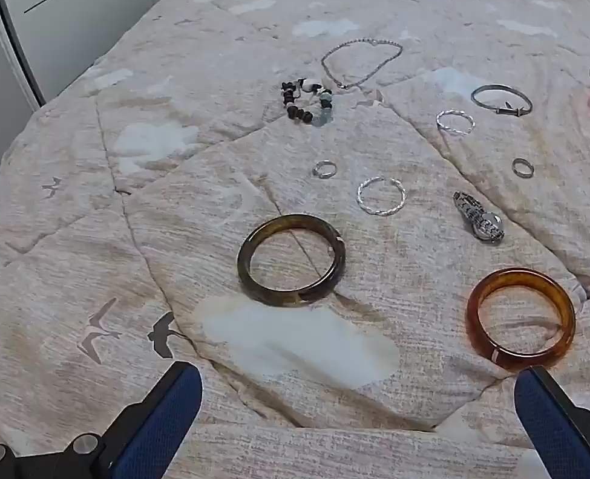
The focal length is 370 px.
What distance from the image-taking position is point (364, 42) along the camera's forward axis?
46.0cm

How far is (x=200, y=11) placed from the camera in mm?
722

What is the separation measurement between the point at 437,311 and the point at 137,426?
19.4 cm

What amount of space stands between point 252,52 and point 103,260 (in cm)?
35.2

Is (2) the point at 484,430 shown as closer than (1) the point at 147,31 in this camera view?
Yes

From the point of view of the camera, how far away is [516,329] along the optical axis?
201 millimetres

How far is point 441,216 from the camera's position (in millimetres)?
267

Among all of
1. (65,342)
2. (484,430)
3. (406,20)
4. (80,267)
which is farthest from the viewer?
(406,20)

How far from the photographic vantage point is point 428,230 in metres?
0.262

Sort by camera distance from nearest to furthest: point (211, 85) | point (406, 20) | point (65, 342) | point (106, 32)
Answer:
point (65, 342) < point (211, 85) < point (406, 20) < point (106, 32)

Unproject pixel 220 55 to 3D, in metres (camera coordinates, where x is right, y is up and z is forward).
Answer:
(-0.117, 0.266, 0.492)

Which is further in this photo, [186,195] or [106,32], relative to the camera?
[106,32]

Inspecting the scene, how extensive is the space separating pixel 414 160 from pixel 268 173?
0.408 feet

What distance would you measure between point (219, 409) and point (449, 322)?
0.494ft

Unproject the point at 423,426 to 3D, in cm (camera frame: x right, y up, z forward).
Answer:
(6.8, -10.4, 17.9)

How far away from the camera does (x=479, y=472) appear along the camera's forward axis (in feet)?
0.494

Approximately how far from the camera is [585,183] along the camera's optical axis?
0.251m

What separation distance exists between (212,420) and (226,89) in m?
0.345

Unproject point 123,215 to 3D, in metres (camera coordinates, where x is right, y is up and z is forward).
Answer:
(-0.158, 0.023, 0.317)

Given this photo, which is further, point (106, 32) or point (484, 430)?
point (106, 32)

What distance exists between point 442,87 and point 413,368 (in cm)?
30.8

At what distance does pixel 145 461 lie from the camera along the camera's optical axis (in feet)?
0.237

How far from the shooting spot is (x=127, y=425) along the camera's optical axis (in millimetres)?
75
